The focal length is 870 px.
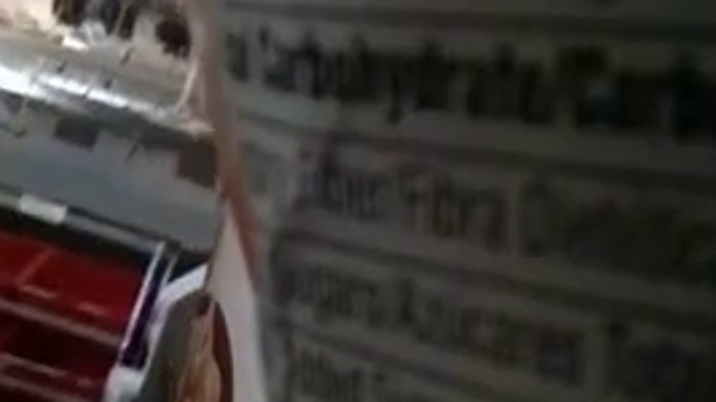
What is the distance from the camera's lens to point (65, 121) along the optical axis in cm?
497.7

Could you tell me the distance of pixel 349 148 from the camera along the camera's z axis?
0.182ft

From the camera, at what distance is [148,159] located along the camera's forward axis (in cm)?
503.4

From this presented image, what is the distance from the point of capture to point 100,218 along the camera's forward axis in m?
4.978

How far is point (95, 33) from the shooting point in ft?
16.116

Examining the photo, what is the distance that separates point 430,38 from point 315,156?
0.011 meters

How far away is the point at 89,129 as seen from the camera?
4.995 m

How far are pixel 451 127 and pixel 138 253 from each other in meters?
5.111

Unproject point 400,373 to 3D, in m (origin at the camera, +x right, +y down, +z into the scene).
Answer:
(0.003, 0.011, 0.055)

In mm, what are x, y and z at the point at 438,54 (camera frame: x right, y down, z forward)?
(5, -9, 51)

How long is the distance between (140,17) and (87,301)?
1.612 m

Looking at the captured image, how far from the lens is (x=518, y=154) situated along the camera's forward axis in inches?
1.95

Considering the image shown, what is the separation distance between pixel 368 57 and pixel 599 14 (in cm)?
1.4

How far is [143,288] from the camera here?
15.936 ft

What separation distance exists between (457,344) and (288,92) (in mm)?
20

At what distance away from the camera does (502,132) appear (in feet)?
0.163

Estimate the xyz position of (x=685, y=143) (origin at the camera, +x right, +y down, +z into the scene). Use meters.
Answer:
(0.017, -0.003, 0.045)
